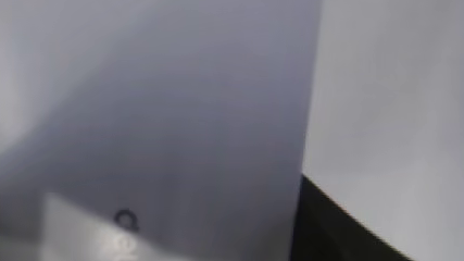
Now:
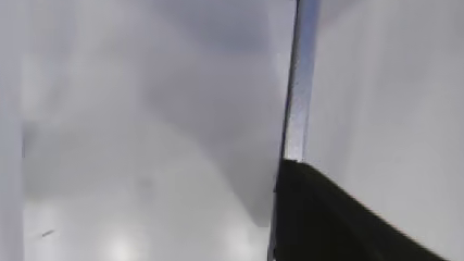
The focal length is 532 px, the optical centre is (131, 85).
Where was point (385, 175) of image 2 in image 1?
[343, 148]
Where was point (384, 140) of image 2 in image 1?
[342, 116]
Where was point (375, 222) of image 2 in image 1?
on the gripper
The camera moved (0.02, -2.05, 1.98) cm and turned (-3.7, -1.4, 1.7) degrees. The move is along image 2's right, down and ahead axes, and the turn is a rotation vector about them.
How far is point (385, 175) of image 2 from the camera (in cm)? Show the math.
In image 1: (343, 148)
Lens distortion: small
With the camera's turn undone = (343, 148) rotated by (3.7, 1.4, -1.7) degrees = (358, 107)
Shift in y = 107 - 175 = -68 px
Pixels from centre = 107 - 85 = 22 px
Depth = (focal length * move down - pixels from centre * move ahead) / shift = (532 * (-2.05) - 22 * 1.98) / (-68) = (-1090.6 - 43.56) / (-68) = -1134.16 / (-68) = 16.7 cm
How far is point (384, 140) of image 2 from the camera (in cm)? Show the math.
In image 1: (342, 116)
Lens distortion: small
With the camera's turn undone = (342, 116) rotated by (3.7, 1.4, -1.7) degrees = (357, 75)
Shift in y = 75 - 140 = -65 px
Pixels from centre = 75 - 85 = -10 px
Depth = (focal length * move down - pixels from centre * move ahead) / shift = (532 * (-2.05) - (-10) * 1.98) / (-65) = (-1090.6 - (-19.8)) / (-65) = -1070.8 / (-65) = 16.5 cm
